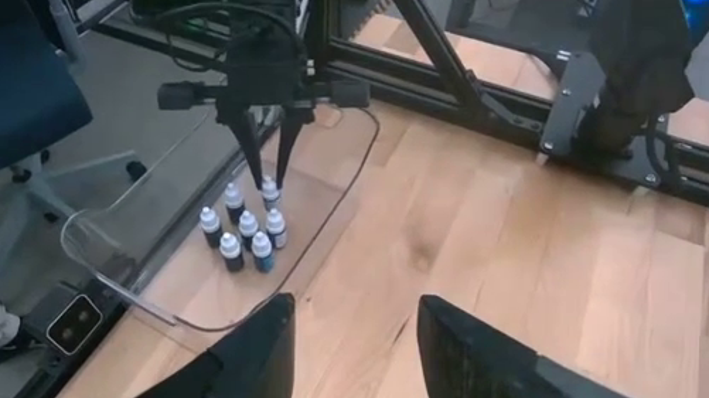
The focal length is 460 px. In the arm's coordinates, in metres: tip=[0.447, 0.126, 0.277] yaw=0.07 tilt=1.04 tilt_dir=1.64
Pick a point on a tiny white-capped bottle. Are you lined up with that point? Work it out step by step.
Tiny white-capped bottle: pixel (275, 224)
Going straight down, the gripper lands: below the picture
Offset right in the picture ≈ -0.047 m
Offset up in the picture ≈ 0.237 m
Picture right, in the arm's axes = (cos(yaw), sin(yaw)) = (cos(0.07), sin(0.07)) = (0.998, 0.070)
Picture up, in the arm's axes = (-sin(yaw), cos(yaw)) = (-0.070, 0.998)
Move = offset right * picture right + offset up * picture up = -0.047 * (0.998, 0.070) + 0.237 * (-0.070, 0.998) = (-0.063, 0.233) m
Goal = tip + move = (0.447, 0.126) + (-0.063, 0.233) = (0.384, 0.359) m
Distance to move = sqrt((-0.063)^2 + 0.233^2) = 0.241 m
Lined up (within 0.02 m)? 0.241 >= 0.02, so no
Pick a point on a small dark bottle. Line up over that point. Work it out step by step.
Small dark bottle: pixel (231, 249)
Going straight down, the gripper lands: below the picture
Offset right in the picture ≈ -0.085 m
Offset up in the picture ≈ 0.210 m
Picture right, in the arm's axes = (cos(yaw), sin(yaw)) = (cos(0.07), sin(0.07)) = (0.998, 0.070)
Picture up, in the arm's axes = (-sin(yaw), cos(yaw)) = (-0.070, 0.998)
Move = offset right * picture right + offset up * picture up = -0.085 * (0.998, 0.070) + 0.210 * (-0.070, 0.998) = (-0.100, 0.204) m
Goal = tip + move = (0.447, 0.126) + (-0.100, 0.204) = (0.347, 0.330) m
Distance to move = sqrt((-0.100)^2 + 0.204^2) = 0.227 m
Lined up already (within 0.02 m)? 0.227 >= 0.02, so no
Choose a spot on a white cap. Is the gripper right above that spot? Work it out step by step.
White cap: pixel (262, 248)
Going straight down, the gripper lands: below the picture
Offset right in the picture ≈ -0.057 m
Offset up in the picture ≈ 0.211 m
Picture right, in the arm's axes = (cos(yaw), sin(yaw)) = (cos(0.07), sin(0.07)) = (0.998, 0.070)
Picture up, in the arm's axes = (-sin(yaw), cos(yaw)) = (-0.070, 0.998)
Move = offset right * picture right + offset up * picture up = -0.057 * (0.998, 0.070) + 0.211 * (-0.070, 0.998) = (-0.072, 0.207) m
Goal = tip + move = (0.447, 0.126) + (-0.072, 0.207) = (0.375, 0.333) m
Distance to move = sqrt((-0.072)^2 + 0.207^2) = 0.219 m
Lined up (within 0.02 m)? 0.219 >= 0.02, so no
